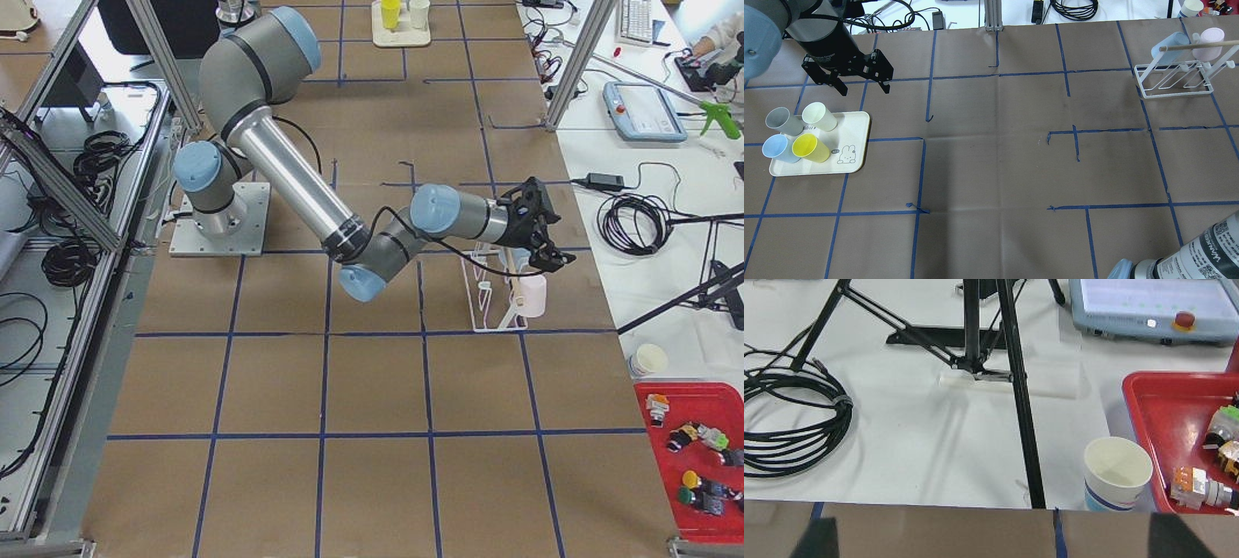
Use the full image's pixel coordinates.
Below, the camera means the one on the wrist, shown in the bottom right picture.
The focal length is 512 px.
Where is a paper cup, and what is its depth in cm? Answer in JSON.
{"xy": [1118, 476], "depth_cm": 53.8}
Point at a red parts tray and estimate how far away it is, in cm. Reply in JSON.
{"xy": [1198, 410], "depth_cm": 71.0}
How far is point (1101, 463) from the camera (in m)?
0.552
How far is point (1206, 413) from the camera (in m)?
0.706
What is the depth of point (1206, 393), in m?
0.724
